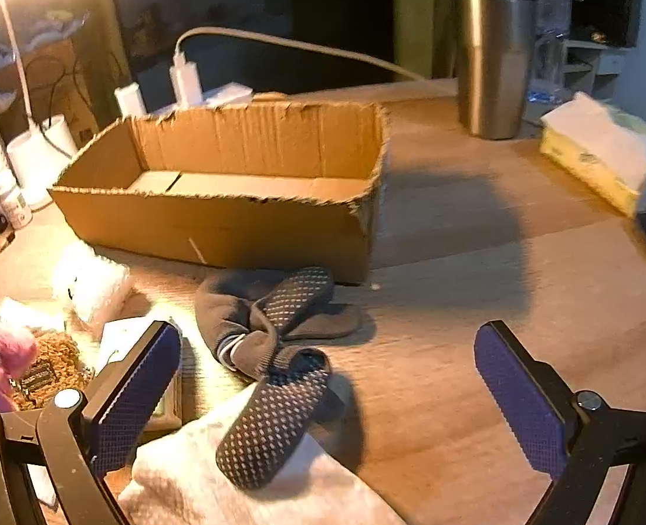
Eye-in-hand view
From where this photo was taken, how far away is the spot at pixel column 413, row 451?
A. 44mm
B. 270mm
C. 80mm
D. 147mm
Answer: D.
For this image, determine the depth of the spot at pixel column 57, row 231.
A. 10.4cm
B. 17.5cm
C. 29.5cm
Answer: C.
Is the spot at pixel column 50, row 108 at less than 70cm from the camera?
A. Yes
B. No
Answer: A.
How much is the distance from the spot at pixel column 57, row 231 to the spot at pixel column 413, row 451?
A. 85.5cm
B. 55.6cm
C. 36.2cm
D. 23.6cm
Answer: C.
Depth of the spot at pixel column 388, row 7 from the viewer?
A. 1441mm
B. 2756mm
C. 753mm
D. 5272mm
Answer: C.
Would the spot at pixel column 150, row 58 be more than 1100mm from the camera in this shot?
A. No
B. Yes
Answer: A.
